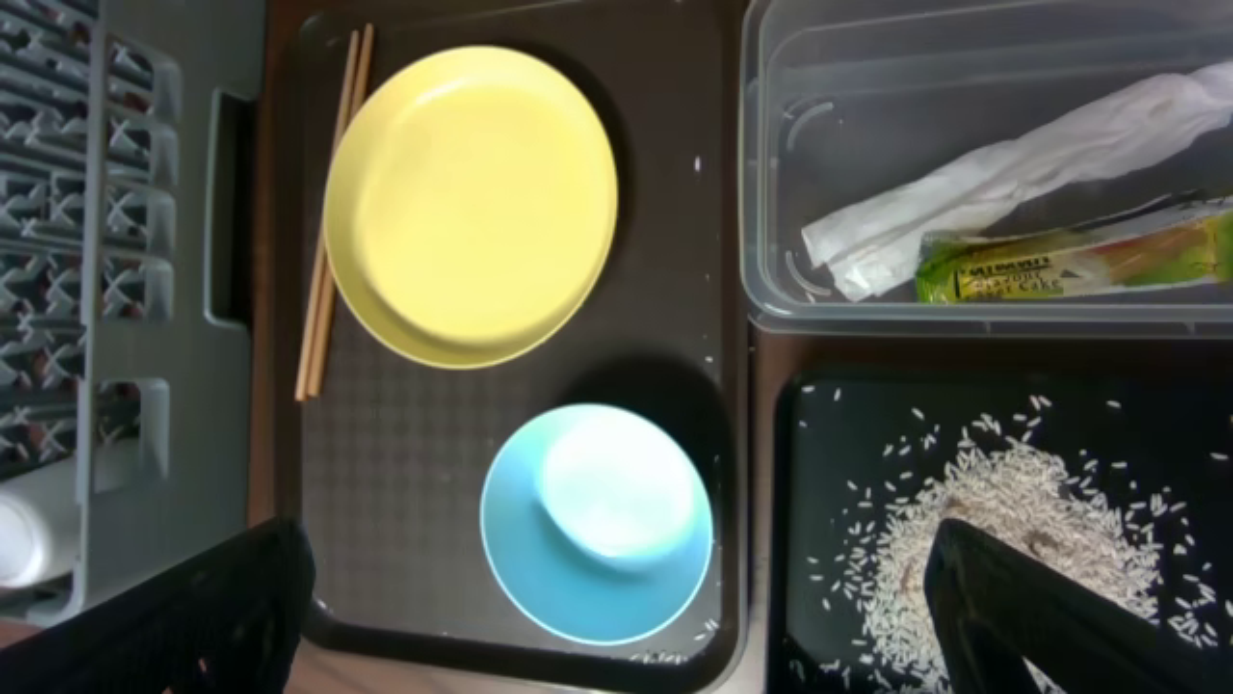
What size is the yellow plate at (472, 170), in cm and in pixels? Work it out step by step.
Real span ≈ 18.9 cm
Edges: (471, 47), (471, 367)
Apparent span = 367 - 47 = 320 px
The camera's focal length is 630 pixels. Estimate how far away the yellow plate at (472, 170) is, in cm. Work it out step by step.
Distance from the camera = focal length × real span / apparent span = 630 × 18.9 / 320 = 37.2 cm
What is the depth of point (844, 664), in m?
0.324
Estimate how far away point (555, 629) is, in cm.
31.3
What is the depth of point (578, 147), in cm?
35.8
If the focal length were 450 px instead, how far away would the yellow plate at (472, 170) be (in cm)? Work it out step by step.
Distance from the camera = focal length × real span / apparent span = 450 × 18.9 / 320 = 26.6 cm
